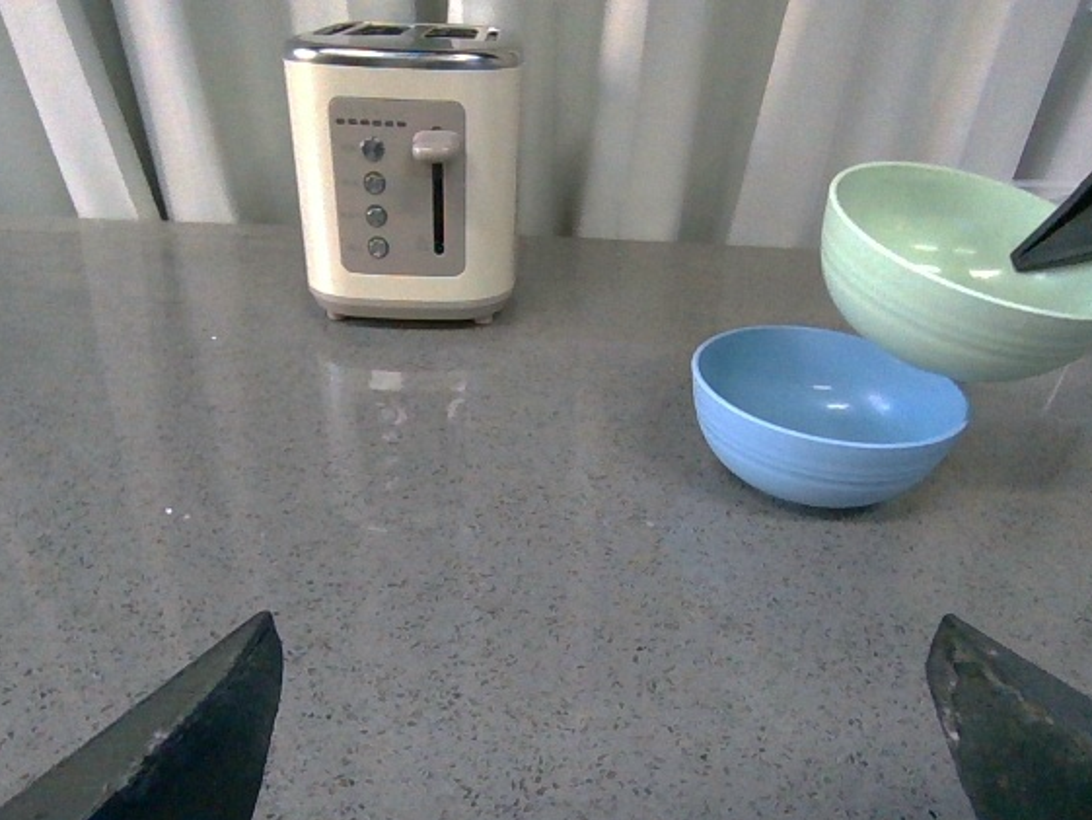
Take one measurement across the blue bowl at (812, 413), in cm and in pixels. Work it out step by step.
Physical size: about 12.4 cm
Edge pixels: (697, 417), (966, 417)
Apparent size = 966 - 697 = 269 px
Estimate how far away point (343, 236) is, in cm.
51.9
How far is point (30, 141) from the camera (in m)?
0.763
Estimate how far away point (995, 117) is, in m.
0.711
